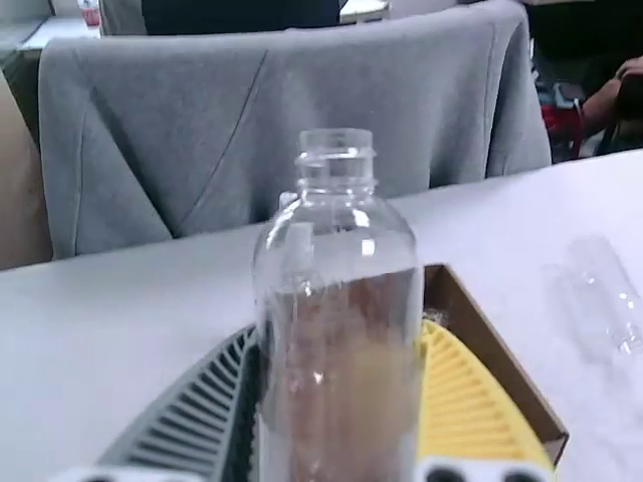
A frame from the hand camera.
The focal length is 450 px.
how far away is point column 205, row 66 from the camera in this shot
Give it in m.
It's about 0.402 m away.

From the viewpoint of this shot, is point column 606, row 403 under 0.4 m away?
Yes

